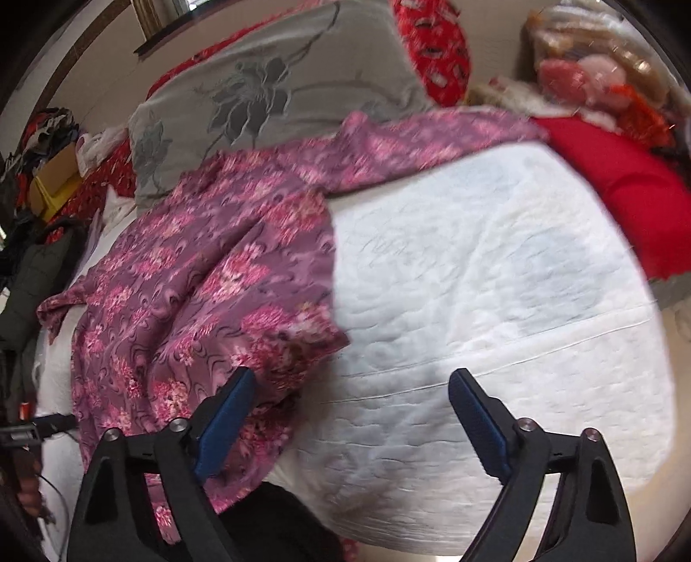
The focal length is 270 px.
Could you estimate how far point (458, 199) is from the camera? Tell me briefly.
It's about 21.4 cm away.

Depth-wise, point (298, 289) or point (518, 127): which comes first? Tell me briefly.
Point (298, 289) is the nearer one.

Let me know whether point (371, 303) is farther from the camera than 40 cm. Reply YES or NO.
NO

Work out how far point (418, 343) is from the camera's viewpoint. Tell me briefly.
It's 15.7 cm away.

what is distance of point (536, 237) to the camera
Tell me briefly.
Maybe 17.4 cm.

